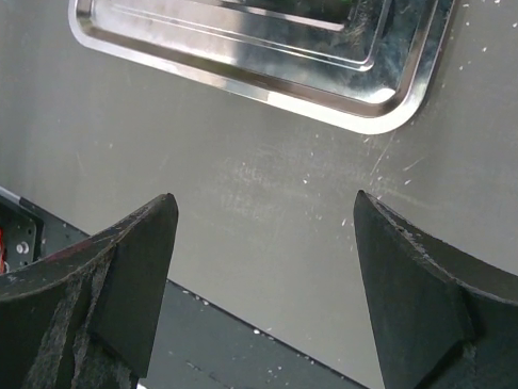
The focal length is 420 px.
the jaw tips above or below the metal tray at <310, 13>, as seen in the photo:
Below.
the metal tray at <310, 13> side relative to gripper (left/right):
Right.
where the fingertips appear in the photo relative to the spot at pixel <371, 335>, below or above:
Above.
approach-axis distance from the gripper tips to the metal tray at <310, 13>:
191 millimeters.
